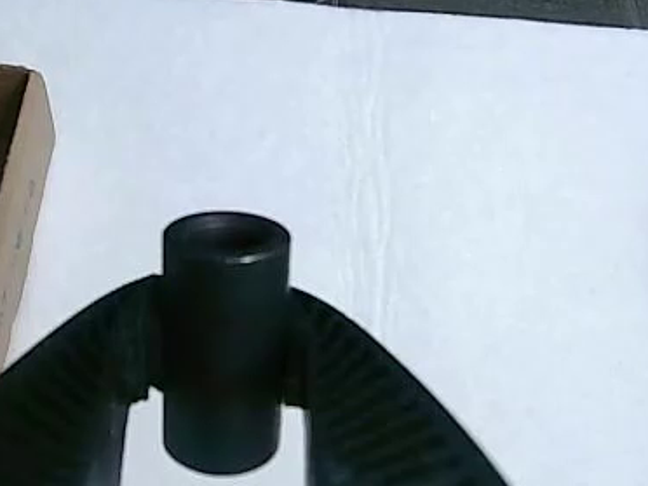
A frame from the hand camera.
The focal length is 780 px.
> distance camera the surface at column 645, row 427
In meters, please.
0.329
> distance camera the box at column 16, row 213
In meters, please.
0.287
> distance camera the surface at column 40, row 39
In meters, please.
0.354
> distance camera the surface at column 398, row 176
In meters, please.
0.356
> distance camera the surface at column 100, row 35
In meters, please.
0.360
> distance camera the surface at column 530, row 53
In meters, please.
0.395
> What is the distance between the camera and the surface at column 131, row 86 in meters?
0.352
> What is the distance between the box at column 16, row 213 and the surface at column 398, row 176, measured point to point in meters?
0.165
